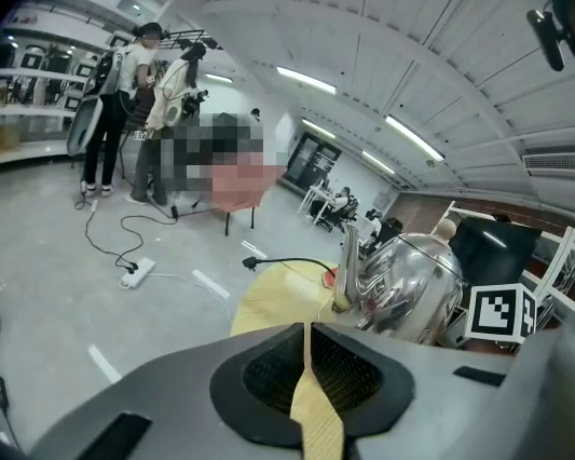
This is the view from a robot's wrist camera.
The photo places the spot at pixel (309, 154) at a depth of 199.6 in.
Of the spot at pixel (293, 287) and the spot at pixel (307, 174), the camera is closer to the spot at pixel (293, 287).
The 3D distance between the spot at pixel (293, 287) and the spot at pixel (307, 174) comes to 206.4 in.
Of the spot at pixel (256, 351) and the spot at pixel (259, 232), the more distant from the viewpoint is the spot at pixel (259, 232).
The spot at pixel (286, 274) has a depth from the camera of 13.2 in.
